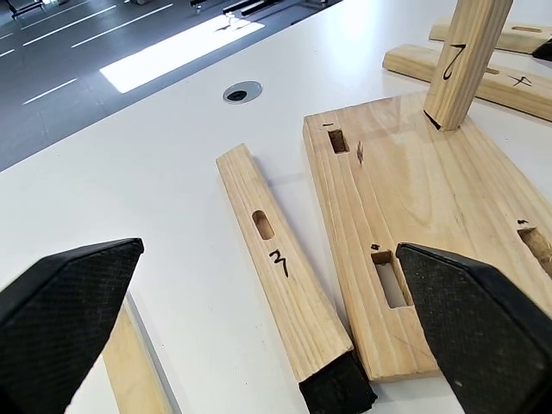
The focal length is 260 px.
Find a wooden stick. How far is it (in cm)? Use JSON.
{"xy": [478, 19], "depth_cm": 17.9}
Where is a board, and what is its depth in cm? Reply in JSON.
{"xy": [398, 180], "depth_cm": 19.6}
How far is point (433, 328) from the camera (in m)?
0.075
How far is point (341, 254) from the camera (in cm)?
17.2
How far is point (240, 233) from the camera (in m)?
0.222
